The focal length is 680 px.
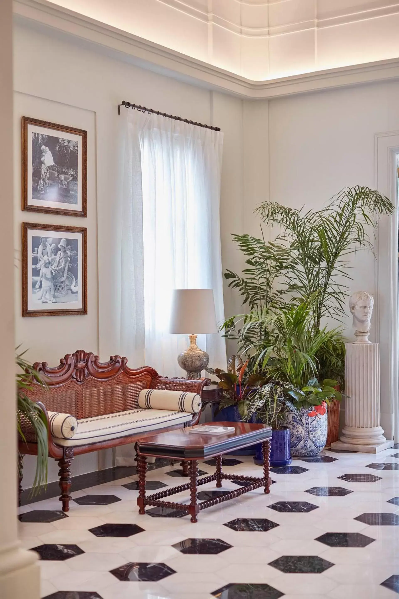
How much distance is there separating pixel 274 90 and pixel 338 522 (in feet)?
15.8

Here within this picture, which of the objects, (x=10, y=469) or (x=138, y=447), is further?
(x=138, y=447)

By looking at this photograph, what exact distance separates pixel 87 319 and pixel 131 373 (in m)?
0.60

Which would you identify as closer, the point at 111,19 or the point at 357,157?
the point at 111,19

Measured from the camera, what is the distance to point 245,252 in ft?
24.3

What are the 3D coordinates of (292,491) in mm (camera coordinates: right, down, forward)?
(694, 1423, 5039)

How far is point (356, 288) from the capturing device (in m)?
7.02

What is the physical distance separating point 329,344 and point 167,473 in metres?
2.11

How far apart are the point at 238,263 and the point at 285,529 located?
3.79 m

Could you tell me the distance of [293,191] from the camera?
293 inches

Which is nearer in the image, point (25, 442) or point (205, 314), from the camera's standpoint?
point (25, 442)

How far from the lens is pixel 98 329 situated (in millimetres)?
5848

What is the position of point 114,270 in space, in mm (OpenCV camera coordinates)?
(-750, -255, 5965)

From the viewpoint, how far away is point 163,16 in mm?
6398

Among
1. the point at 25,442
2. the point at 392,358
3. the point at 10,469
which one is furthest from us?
the point at 392,358

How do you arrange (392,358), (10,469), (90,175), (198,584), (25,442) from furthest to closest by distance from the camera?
(392,358), (90,175), (25,442), (198,584), (10,469)

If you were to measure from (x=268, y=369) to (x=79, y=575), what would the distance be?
330 cm

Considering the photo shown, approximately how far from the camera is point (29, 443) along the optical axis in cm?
465

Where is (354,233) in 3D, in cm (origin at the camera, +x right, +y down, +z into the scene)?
(160, -68, 699)

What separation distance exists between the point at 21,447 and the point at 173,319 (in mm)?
1831

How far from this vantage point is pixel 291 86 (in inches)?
286

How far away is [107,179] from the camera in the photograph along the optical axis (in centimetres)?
594

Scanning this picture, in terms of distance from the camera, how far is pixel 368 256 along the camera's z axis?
22.8 feet
